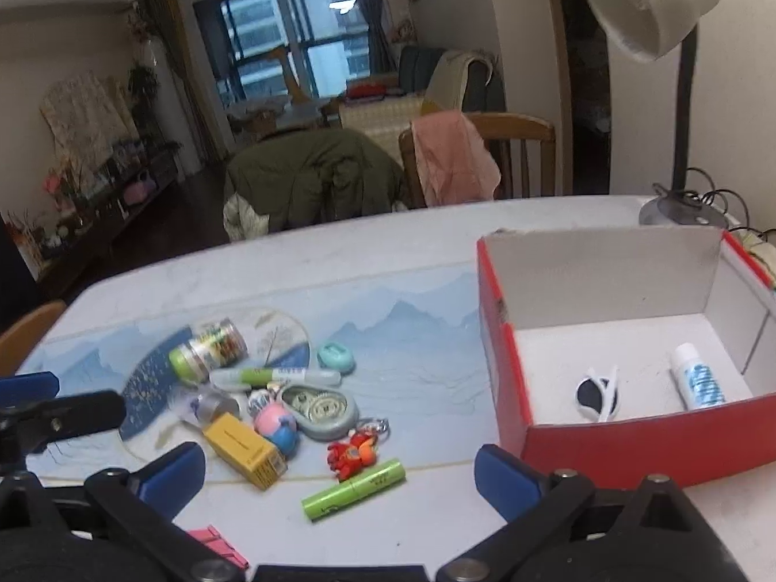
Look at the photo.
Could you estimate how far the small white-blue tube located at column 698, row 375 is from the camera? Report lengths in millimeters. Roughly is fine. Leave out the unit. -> 273
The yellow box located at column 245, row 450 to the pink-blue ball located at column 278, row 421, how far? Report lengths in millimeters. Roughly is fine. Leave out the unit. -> 38
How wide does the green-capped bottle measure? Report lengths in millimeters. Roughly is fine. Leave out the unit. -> 41
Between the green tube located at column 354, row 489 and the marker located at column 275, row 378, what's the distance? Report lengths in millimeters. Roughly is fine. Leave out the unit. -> 152
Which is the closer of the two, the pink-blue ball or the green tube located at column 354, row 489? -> green tube
